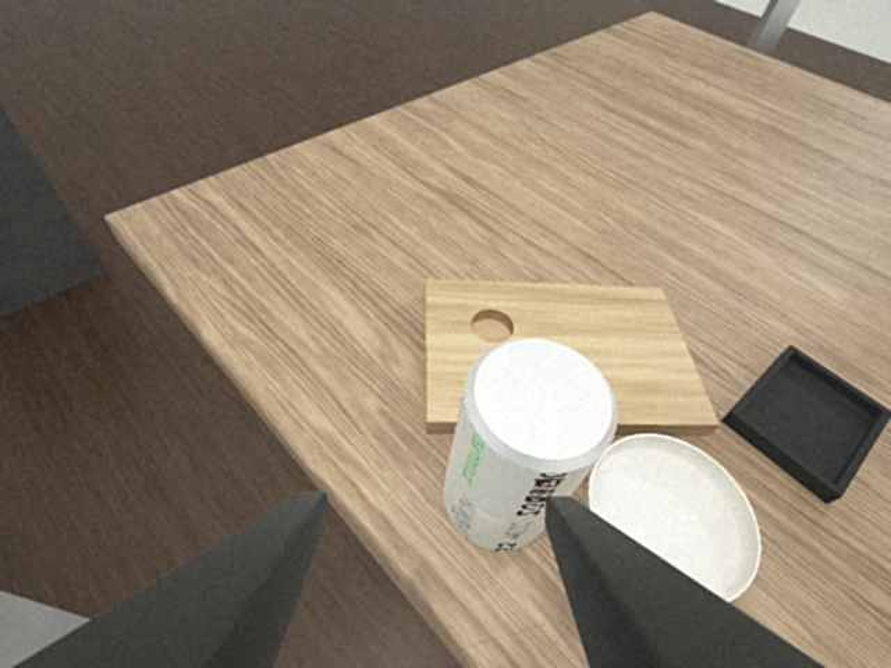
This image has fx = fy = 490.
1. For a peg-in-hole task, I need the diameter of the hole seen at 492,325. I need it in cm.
3.3 cm
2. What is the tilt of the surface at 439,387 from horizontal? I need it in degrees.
0 deg
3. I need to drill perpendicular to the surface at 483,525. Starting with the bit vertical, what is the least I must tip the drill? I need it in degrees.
90 deg
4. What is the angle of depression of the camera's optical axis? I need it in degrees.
51 deg
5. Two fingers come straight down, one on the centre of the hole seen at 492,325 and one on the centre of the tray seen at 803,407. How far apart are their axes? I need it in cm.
23.4 cm
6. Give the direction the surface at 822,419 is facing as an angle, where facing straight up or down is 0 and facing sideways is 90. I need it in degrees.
0 deg
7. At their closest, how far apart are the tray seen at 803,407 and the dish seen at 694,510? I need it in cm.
4.6 cm
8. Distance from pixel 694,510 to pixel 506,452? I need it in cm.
18.4 cm
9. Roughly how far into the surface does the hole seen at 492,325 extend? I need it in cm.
1.2 cm
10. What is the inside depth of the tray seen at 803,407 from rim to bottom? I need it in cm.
0.9 cm
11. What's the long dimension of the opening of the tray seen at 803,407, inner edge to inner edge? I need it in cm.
8.6 cm
